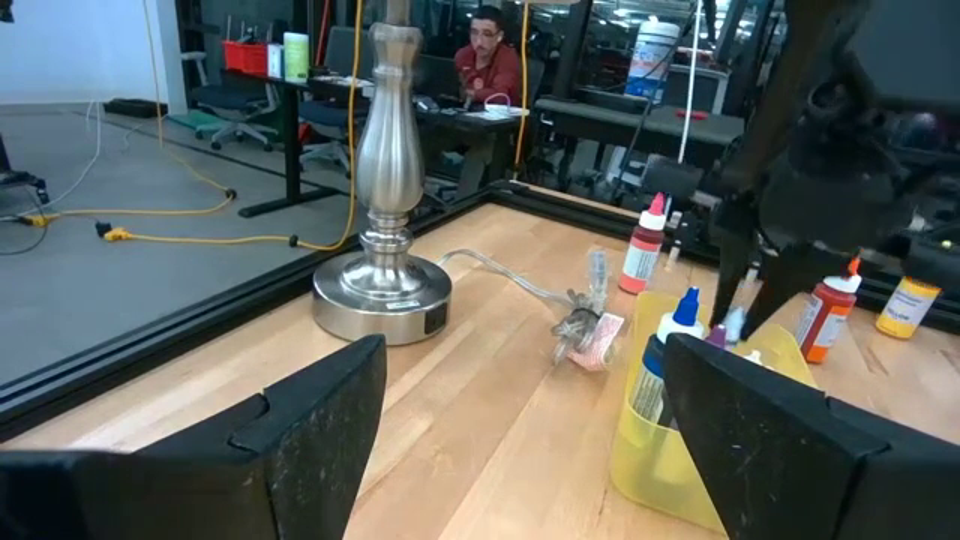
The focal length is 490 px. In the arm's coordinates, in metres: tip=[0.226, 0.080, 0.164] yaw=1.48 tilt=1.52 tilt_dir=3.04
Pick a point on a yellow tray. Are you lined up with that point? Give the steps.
Yellow tray: pixel (654, 474)
Going straight down, the gripper lands: below the image
Offset right in the image ≈ 0.109 m
Offset up in the image ≈ 0.113 m
Image right, in the arm's axes = (cos(yaw), sin(yaw)) = (cos(1.48), sin(1.48)) = (0.091, 0.996)
Image up, in the arm's axes = (-sin(yaw), cos(yaw)) = (-0.996, 0.091)
Move = offset right · image right + offset up · image up = 0.109 · (0.091, 0.996) + 0.113 · (-0.996, 0.091) = (-0.103, 0.119) m
New position = tip + move = (0.226, 0.080) + (-0.103, 0.119) = (0.123, 0.199) m
Length of the move = √((-0.103)² + 0.119²) = 0.157 m
Lined up (within 0.02 m)? 0.157 ≥ 0.02, so no
